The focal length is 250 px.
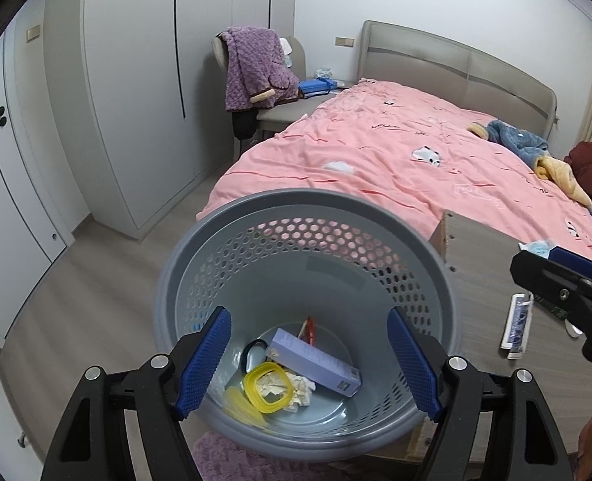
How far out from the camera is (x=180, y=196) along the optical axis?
1367 millimetres

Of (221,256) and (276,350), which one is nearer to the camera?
(221,256)

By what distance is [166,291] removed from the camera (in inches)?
6.96

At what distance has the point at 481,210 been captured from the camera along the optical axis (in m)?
0.446

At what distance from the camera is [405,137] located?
70.7 centimetres

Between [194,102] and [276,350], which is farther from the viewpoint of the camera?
[194,102]

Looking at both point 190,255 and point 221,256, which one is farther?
point 221,256

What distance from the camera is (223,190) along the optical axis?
22.73 inches

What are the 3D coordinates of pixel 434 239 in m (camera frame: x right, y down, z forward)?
(0.199, -0.003, 0.324)

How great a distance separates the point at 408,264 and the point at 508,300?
13.5 centimetres

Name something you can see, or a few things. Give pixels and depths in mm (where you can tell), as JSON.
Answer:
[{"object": "grey plastic basket", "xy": [242, 255], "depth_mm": 298}, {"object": "lilac carton", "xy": [314, 361], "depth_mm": 326}, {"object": "yellow ring", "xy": [266, 387]}]

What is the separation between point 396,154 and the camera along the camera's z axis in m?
0.625

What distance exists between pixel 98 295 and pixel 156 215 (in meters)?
0.530

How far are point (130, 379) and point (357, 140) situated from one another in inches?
28.97

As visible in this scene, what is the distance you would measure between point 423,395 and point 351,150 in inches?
23.45

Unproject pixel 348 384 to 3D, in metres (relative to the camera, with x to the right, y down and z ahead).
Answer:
(0.075, 0.212, 0.322)

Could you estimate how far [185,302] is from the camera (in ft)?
0.685

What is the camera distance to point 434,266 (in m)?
0.216
